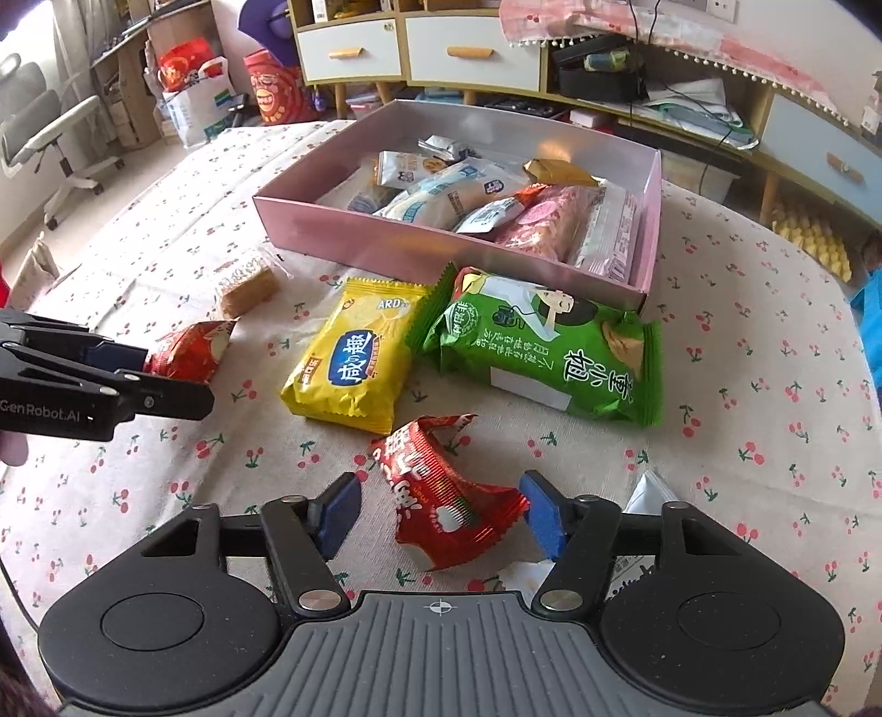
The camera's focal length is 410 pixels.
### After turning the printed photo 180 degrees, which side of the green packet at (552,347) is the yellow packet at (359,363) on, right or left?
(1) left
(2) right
2

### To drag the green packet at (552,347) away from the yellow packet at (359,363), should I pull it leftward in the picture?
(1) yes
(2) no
2

